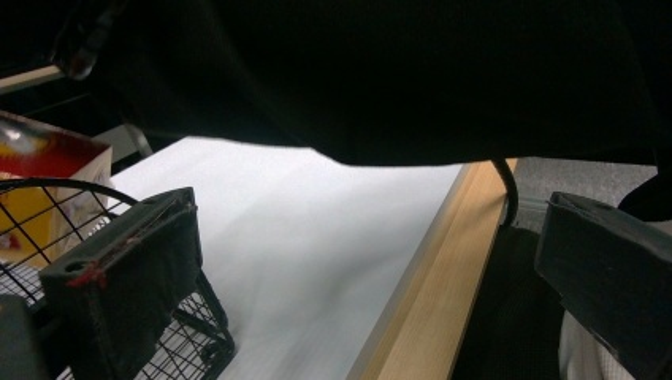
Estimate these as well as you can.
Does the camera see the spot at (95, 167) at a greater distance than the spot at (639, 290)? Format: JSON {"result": true}
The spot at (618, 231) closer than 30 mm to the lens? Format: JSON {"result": false}
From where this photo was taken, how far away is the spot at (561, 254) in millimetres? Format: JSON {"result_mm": 83}
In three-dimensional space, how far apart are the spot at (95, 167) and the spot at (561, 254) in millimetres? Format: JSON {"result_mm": 213}
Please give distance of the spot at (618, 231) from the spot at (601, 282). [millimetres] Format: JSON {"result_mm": 12}
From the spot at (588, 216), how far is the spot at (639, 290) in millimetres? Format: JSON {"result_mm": 17}
